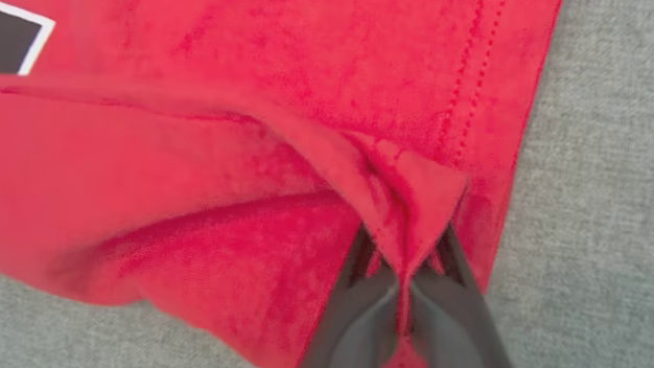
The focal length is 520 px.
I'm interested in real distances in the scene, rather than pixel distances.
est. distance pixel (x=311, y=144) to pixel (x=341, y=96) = 0.018 metres.
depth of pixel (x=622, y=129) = 0.104 metres.
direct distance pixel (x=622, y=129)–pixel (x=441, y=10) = 0.047 metres.
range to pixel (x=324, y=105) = 0.120 metres.
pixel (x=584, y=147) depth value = 0.106 metres.
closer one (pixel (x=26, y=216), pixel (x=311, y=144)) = Pixel (x=311, y=144).
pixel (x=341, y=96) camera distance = 0.119 metres.
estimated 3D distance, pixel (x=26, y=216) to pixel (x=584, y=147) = 0.138 metres.
